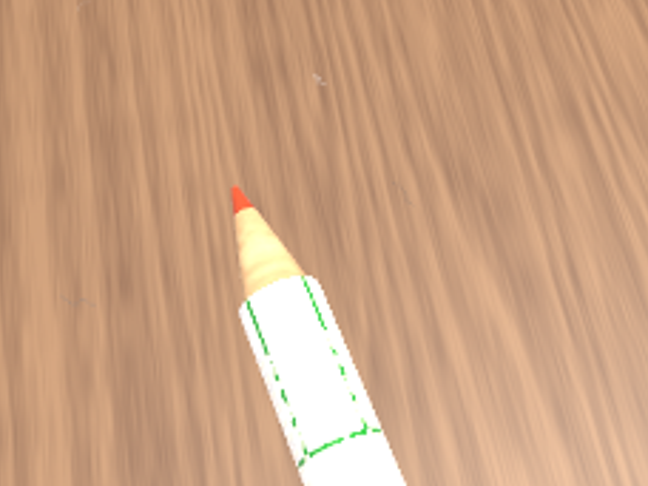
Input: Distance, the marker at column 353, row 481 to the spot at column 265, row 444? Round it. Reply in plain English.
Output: The distance is about 0.03 m.
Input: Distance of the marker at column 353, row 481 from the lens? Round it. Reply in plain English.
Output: Its depth is about 0.16 m.
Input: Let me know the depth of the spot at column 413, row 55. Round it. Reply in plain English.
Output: 0.22 m from the camera.
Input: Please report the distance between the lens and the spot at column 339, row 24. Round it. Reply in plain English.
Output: Somewhere near 0.22 m.
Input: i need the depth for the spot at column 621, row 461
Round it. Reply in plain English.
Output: 0.18 m, roughly.
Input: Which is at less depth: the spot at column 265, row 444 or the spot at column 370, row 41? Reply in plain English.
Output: It looks like the spot at column 265, row 444 is nearer.
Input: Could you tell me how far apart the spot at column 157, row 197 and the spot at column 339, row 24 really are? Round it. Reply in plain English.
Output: They're about 0.06 m apart.
